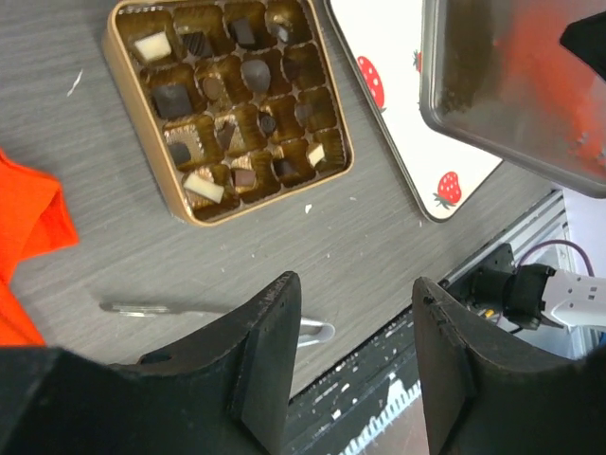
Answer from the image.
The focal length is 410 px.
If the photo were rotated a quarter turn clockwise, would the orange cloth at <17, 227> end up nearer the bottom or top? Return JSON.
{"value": "top"}
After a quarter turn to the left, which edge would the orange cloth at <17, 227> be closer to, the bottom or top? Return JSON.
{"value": "bottom"}
